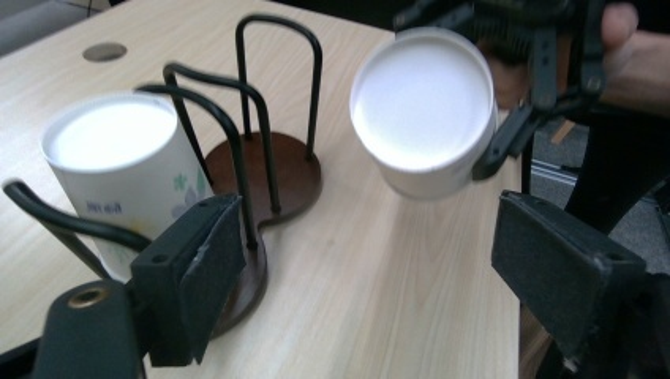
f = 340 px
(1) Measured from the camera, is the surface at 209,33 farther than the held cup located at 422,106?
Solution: Yes.
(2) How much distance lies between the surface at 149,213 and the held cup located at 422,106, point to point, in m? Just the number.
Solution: 0.126
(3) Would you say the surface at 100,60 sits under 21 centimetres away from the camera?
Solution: No.
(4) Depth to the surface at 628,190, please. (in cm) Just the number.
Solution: 41.8
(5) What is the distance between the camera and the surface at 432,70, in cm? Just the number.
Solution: 13.1
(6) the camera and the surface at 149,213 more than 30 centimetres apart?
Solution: No.
